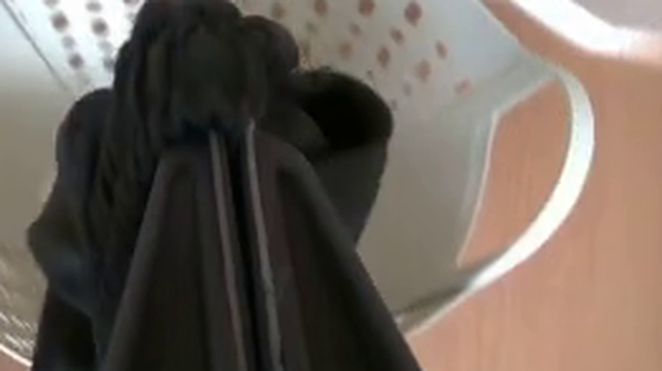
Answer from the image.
Depth of pixel (77, 18) from the viewer? [mm] Reply in plain English.
The depth of pixel (77, 18) is 691 millimeters.

Depth of pixel (31, 69) from the viewer? [mm] Reply in plain English.
The depth of pixel (31, 69) is 686 millimeters.

Depth of pixel (228, 61) from the viewer? [mm] Reply in plain English.
The depth of pixel (228, 61) is 116 millimeters.

Depth of pixel (650, 283) from the viewer? [mm] Reply in plain English.
The depth of pixel (650, 283) is 900 millimeters.

Depth of pixel (544, 354) from the viewer? [mm] Reply in plain English.
The depth of pixel (544, 354) is 855 millimeters.

